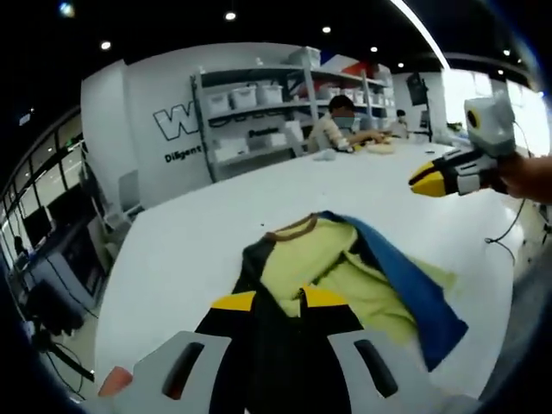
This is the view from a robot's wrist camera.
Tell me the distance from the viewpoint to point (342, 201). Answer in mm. The camera is 514 mm from point (342, 201).
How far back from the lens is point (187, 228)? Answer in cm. Around 51.3 cm.
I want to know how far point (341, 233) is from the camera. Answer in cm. Roughly 35.5 cm from the viewpoint.
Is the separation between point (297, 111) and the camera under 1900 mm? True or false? False
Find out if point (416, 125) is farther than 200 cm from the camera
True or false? True
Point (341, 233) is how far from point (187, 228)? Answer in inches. Somewhere around 17.2 in.
